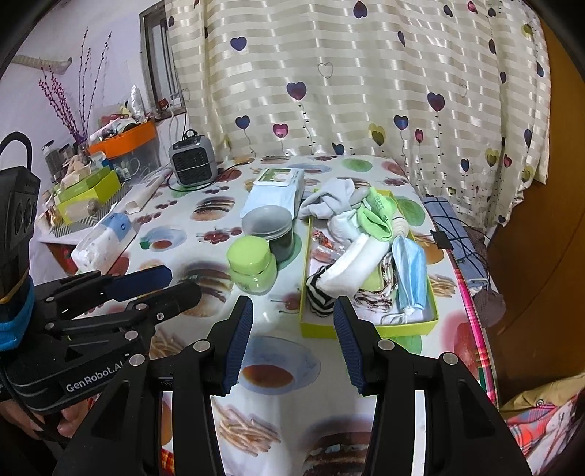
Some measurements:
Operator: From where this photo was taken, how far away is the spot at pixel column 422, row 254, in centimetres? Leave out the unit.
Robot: 23.5
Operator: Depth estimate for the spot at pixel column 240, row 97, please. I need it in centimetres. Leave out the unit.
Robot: 58.2
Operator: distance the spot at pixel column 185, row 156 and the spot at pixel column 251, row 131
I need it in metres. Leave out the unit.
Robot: 0.251
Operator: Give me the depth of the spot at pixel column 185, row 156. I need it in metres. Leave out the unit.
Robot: 0.496
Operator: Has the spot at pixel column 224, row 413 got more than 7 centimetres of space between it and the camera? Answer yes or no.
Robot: Yes.
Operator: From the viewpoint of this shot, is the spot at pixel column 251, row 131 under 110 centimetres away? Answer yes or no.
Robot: Yes.
